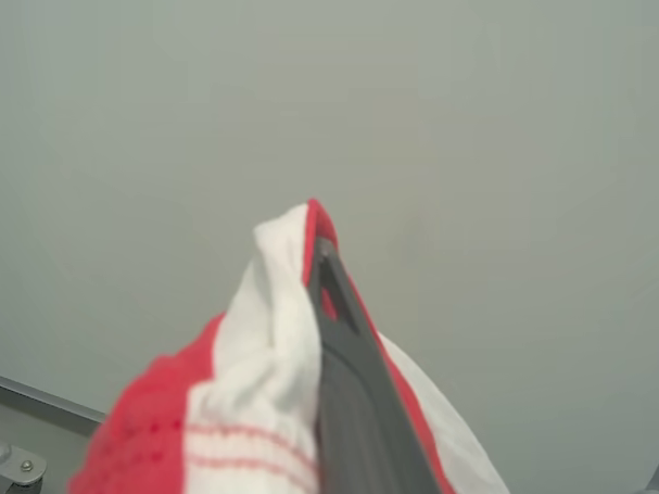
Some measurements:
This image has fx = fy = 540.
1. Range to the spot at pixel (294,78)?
Around 556 mm
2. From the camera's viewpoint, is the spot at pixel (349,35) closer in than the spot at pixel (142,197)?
Yes
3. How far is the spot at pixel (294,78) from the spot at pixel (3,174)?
Around 420 mm
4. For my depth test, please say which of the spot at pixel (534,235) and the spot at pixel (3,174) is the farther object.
The spot at pixel (3,174)
